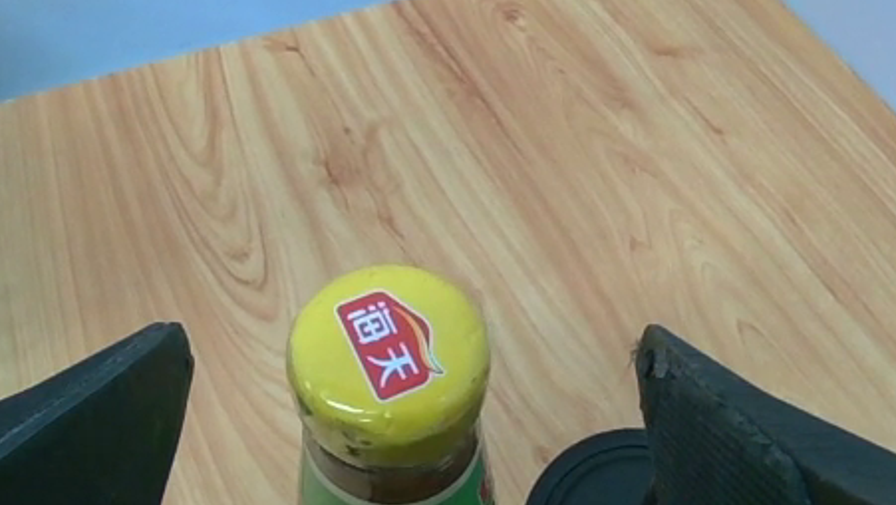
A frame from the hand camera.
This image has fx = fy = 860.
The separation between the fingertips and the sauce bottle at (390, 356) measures 1.5 centimeters.
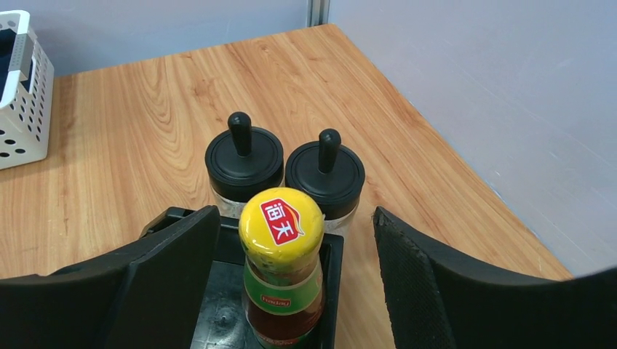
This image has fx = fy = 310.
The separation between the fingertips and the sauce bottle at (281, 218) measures 2.9 centimeters.
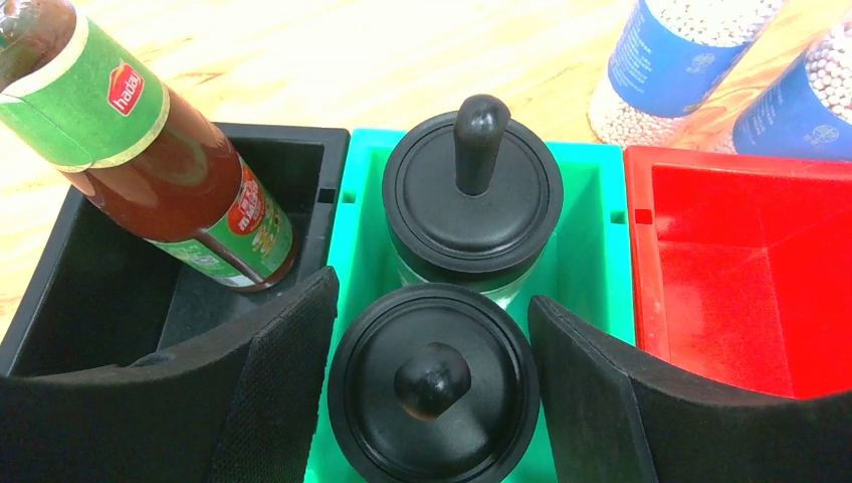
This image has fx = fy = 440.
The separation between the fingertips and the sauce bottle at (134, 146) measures 10.5 centimeters.
